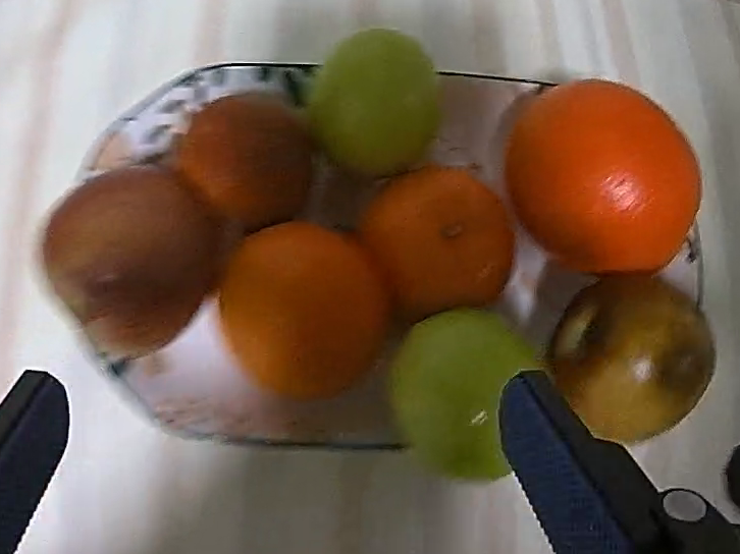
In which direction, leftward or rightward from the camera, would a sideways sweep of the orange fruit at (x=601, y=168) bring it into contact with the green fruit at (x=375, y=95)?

leftward

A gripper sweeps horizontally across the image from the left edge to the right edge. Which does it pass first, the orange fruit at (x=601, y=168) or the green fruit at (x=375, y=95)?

the green fruit

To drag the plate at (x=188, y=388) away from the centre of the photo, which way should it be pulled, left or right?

left

